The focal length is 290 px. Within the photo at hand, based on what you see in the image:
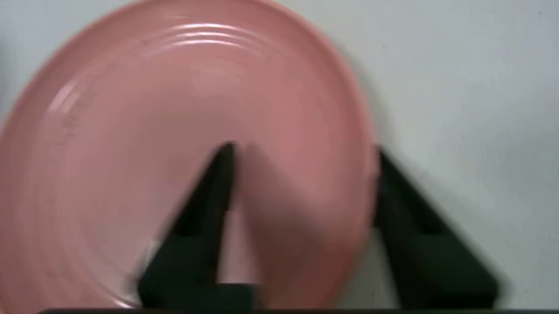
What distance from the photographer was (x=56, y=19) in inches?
6.86

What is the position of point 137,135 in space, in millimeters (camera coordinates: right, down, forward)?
(-67, -10, 137)

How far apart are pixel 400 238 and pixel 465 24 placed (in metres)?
0.105

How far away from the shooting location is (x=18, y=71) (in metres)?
0.168

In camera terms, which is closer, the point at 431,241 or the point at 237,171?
the point at 431,241

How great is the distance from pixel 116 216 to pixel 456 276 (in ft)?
0.427

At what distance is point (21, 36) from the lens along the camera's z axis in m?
0.176

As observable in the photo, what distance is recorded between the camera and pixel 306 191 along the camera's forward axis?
0.118 meters

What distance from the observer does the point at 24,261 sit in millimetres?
120

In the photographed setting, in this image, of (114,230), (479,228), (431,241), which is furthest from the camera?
(114,230)

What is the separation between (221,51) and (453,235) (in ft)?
0.396

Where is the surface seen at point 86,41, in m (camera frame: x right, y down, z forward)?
(-0.094, -0.058, 0.141)

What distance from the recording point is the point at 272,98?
0.130 m

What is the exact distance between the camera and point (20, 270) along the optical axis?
4.70 inches

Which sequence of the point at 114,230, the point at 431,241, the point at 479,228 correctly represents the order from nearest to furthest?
the point at 431,241 → the point at 479,228 → the point at 114,230

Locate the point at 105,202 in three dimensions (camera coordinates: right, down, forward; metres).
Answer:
(-0.079, 0.021, 0.130)

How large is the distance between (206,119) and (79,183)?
0.067m

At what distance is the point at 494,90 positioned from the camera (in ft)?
0.378

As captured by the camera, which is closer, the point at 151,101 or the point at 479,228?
the point at 479,228

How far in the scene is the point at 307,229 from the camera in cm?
11.4

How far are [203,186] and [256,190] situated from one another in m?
0.034

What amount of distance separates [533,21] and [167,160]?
0.171 meters

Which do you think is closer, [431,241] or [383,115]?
[431,241]
